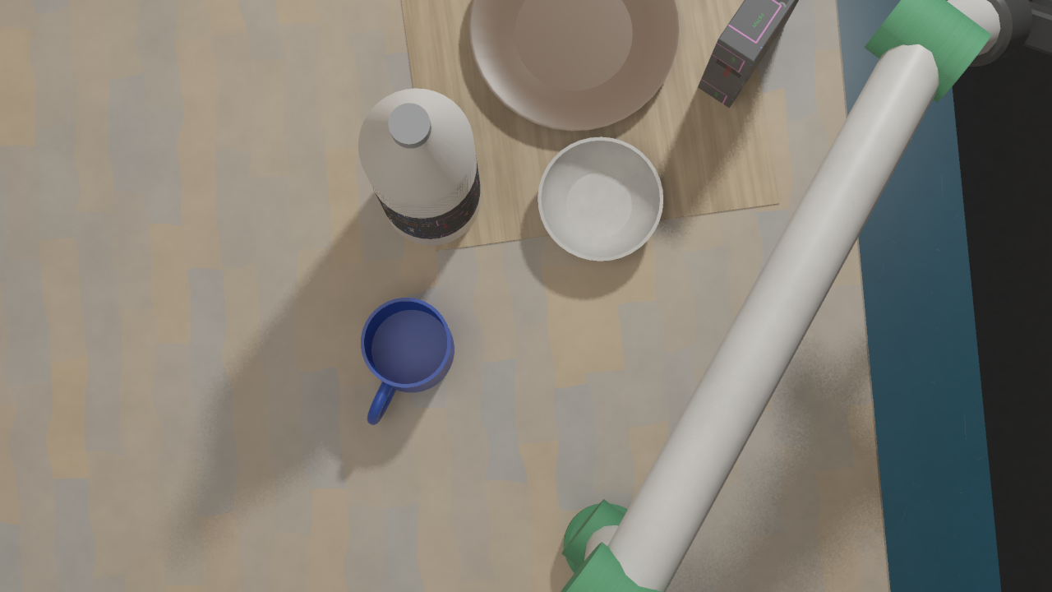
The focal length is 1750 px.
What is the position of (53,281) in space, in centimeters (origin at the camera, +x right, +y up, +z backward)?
(-41.9, 1.3, -155.2)

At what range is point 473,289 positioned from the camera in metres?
1.55

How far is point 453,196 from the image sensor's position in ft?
4.45

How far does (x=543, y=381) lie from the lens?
1.54 metres

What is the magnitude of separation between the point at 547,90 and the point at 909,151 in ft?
2.77

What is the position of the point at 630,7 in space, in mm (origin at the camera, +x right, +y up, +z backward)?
(94, 259, -1573)

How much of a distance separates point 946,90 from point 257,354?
68.5 centimetres

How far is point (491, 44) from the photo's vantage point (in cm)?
156.0

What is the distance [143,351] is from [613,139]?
0.45 meters

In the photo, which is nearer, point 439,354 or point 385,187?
point 385,187

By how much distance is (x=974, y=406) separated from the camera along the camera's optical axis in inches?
87.52

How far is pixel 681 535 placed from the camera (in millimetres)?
1014

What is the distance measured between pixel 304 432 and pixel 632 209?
13.79 inches

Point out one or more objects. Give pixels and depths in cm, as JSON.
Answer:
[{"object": "box", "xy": [744, 47], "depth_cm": 140.1}, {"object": "bottle", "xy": [422, 165], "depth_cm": 128.8}]

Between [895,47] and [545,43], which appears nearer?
[895,47]

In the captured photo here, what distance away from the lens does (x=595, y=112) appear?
1.55 metres

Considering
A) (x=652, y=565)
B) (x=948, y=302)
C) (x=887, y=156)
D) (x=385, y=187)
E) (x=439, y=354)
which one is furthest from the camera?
(x=948, y=302)

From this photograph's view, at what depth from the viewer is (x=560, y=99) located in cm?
156.1
